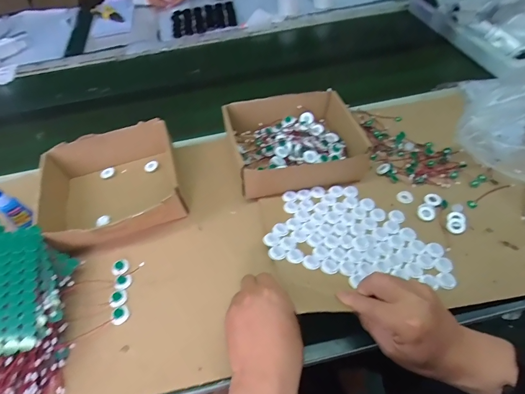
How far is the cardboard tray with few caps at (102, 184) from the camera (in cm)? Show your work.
Edges: (37, 204), (176, 170)
Actual size ≈ 23.4 cm
Apparent size = √((176 − 37)² + (204 − 170)²) = 143 px
Focal length ≈ 330 px
Distance = focal length × actual size ÷ apparent size = 330 × 23.4 ÷ 143 = 54.0 cm
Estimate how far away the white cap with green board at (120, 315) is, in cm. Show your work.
Edges: (120, 306), (120, 325)
Actual size ≈ 2.5 cm
Apparent size = 325 − 306 = 19 px
Distance = focal length × actual size ÷ apparent size = 330 × 2.5 ÷ 19 = 43.4 cm
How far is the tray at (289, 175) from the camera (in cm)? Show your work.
Edges: (233, 154), (365, 132)
Actual size ≈ 23.3 cm
Apparent size = √((365 − 233)² + (154 − 132)²) = 134 px
Distance = focal length × actual size ÷ apparent size = 330 × 23.3 ÷ 134 = 57.4 cm
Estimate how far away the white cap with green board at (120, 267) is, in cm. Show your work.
Edges: (112, 267), (129, 267)
Actual size ≈ 2.5 cm
Apparent size = 129 − 112 = 17 px
Distance = focal length × actual size ÷ apparent size = 330 × 2.5 ÷ 17 = 48.5 cm
